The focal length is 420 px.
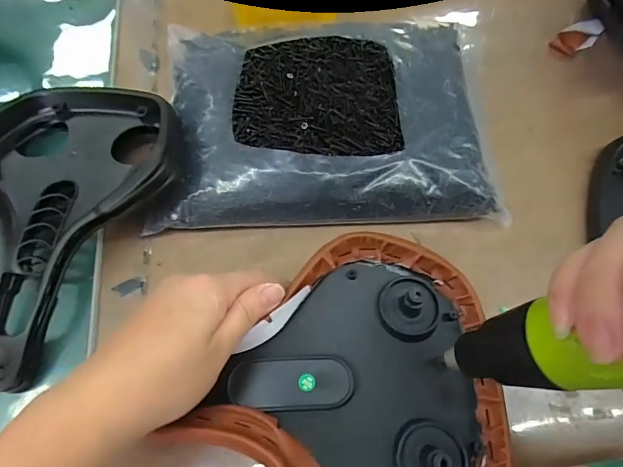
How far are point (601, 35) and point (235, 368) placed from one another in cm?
46.6

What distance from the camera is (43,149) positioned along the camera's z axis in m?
0.369

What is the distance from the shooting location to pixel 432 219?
0.344m

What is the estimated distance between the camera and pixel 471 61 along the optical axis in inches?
16.26

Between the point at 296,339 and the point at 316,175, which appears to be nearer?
the point at 296,339

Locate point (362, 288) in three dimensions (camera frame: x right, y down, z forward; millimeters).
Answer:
(35, 37, 284)

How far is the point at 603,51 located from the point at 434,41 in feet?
0.604

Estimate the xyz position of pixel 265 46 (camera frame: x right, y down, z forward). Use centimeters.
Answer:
(-4.1, -16.6, 36.9)

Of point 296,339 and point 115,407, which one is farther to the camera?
point 296,339

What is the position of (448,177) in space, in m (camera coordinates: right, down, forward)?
(0.106, -0.044, 0.322)

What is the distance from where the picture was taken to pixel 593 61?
0.417 m

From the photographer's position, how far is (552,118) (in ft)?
1.337

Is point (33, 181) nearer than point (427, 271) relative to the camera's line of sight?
No

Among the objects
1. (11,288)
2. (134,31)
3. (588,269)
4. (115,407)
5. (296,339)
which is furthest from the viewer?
(134,31)

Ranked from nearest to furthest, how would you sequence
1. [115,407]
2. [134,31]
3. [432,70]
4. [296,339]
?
[115,407] < [296,339] < [432,70] < [134,31]

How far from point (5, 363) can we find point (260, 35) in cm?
32.8

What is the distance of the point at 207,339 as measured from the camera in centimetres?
22.8

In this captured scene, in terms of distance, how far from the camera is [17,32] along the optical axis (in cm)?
43.0

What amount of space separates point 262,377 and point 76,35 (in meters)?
0.413

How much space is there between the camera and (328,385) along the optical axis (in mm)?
257

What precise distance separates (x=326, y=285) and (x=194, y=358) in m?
0.097

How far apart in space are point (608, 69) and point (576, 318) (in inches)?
15.22

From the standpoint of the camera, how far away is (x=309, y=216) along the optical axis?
1.097 feet
